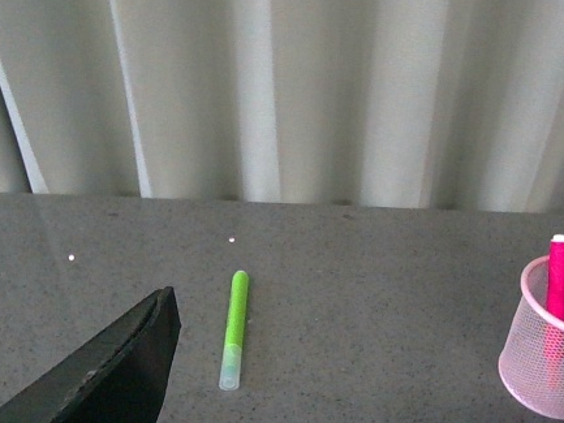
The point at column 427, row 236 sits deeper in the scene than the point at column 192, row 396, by 17.7 cm.
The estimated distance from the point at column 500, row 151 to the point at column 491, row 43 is 12.9 cm.
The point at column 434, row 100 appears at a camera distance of 56.3 cm.
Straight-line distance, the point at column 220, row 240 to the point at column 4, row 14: 31.9 cm.
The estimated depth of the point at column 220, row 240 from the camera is 59.6 cm.
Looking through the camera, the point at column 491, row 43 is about 55.9 cm away.
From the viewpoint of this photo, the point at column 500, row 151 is 60.6 cm away.
